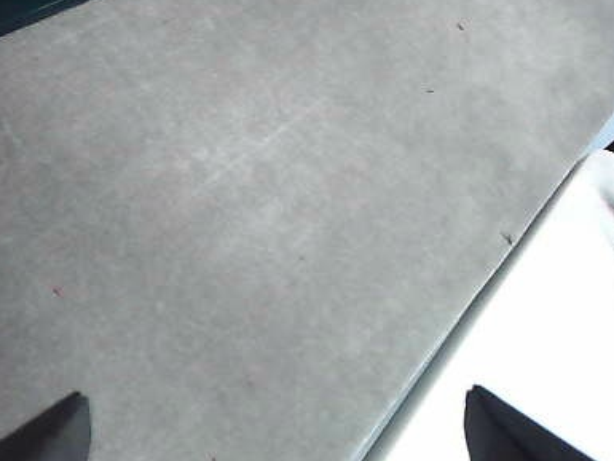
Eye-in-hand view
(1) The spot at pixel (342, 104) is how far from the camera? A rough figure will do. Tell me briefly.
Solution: Roughly 17 inches.
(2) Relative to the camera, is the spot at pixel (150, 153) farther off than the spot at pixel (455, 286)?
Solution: no
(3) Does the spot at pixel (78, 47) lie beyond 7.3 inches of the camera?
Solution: yes
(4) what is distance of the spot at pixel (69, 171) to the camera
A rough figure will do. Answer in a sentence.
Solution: The spot at pixel (69, 171) sits about 13 inches away.
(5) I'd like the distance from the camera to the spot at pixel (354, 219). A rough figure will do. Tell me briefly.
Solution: Estimated at 16 inches.
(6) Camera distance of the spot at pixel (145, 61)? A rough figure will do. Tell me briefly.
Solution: Somewhere near 14 inches.
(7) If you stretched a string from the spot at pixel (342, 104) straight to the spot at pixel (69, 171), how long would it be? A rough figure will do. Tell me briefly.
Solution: Best guess: 7 inches.
